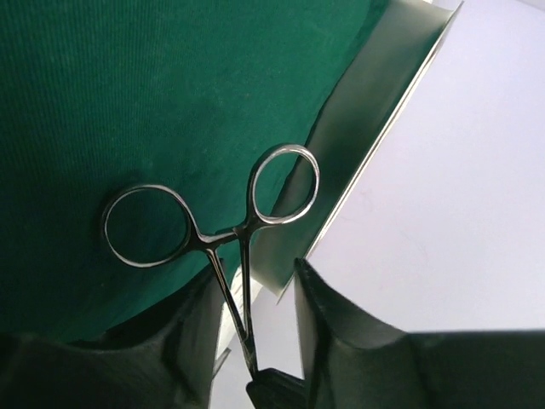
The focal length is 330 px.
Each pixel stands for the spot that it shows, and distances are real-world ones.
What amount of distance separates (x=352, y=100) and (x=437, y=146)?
37.1 cm

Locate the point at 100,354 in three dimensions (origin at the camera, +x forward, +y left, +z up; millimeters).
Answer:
(42, 22, -19)

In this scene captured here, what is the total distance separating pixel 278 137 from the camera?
171 millimetres

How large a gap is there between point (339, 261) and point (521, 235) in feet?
0.901

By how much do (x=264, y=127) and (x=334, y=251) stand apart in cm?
44.6

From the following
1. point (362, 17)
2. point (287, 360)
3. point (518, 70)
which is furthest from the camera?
point (287, 360)

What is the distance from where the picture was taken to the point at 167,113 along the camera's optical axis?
0.084 meters

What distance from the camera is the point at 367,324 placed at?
0.076 metres

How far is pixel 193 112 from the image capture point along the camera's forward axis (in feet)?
0.305

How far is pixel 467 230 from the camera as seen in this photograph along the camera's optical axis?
508mm

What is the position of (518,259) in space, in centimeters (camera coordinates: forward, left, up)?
(49.5, -36.2, -7.9)

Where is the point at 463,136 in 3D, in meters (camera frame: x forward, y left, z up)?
(0.494, -0.279, 0.106)

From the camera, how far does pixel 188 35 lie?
0.075 meters

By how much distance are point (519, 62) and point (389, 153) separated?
0.213 m

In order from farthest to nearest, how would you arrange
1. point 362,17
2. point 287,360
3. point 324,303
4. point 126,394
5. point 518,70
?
point 287,360
point 518,70
point 362,17
point 324,303
point 126,394

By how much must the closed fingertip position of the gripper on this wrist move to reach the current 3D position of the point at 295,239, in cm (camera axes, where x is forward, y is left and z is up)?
(8.3, -2.1, 0.2)

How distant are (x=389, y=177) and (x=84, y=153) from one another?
1.676ft

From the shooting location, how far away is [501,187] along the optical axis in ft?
1.606

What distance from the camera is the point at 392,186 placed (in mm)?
529

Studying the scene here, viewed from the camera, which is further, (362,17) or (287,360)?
(287,360)

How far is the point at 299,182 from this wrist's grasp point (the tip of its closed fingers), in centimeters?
8.7

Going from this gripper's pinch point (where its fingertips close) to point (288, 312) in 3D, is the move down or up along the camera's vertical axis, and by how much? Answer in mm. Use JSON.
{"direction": "down", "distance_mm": 166}

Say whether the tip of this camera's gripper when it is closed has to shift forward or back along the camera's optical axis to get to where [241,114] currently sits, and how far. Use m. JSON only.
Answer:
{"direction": "back", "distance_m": 0.028}

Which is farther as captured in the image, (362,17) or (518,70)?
(518,70)

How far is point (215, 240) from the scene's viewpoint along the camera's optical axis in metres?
0.111

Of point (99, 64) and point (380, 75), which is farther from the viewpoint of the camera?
point (380, 75)
